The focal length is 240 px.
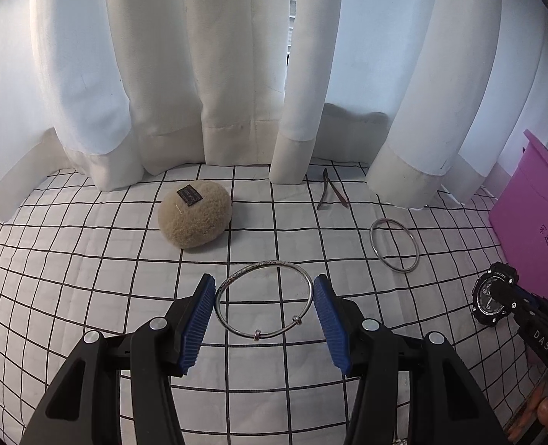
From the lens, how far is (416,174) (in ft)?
0.81

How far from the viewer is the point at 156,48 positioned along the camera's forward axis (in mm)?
159

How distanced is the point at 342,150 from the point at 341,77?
0.12 meters

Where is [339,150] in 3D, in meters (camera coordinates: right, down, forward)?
(0.098, -0.107, 0.332)

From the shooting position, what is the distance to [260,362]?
0.17 meters

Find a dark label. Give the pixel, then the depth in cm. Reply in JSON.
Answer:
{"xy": [189, 195], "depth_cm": 21.5}

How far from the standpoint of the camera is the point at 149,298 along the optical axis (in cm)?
18.7

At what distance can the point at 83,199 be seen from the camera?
0.817 ft

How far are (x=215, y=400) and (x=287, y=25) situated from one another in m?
0.33

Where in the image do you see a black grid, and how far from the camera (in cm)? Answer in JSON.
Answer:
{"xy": [112, 270], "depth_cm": 19.7}

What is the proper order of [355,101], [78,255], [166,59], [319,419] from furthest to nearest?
[355,101] > [78,255] > [166,59] > [319,419]

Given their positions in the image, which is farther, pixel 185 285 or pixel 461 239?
pixel 461 239

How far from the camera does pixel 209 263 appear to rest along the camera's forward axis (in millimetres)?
219

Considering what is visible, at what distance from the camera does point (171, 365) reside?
58 millimetres

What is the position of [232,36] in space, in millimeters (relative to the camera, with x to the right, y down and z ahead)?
(-38, -175, 169)

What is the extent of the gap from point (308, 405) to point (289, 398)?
0.02 metres

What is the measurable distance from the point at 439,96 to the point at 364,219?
0.17m

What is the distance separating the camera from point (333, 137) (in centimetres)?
31.3

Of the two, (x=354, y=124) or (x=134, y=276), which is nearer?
(x=134, y=276)
